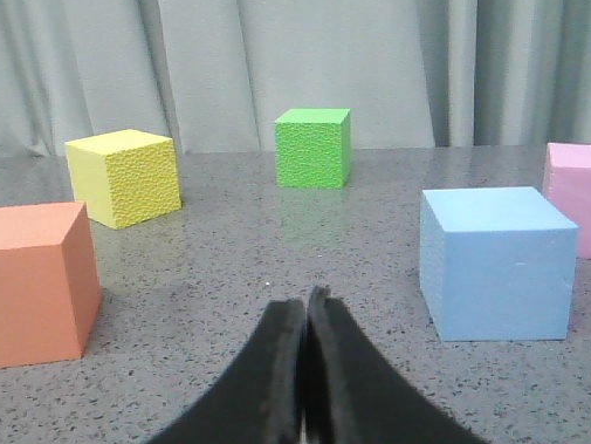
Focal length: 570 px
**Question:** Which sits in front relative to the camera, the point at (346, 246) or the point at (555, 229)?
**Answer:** point at (555, 229)

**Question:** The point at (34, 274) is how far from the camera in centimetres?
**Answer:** 27.0

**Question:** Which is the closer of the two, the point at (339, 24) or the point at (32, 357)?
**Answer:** point at (32, 357)

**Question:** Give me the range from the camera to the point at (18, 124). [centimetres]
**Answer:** 65.4

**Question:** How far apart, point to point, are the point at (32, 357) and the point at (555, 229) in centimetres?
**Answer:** 25.6

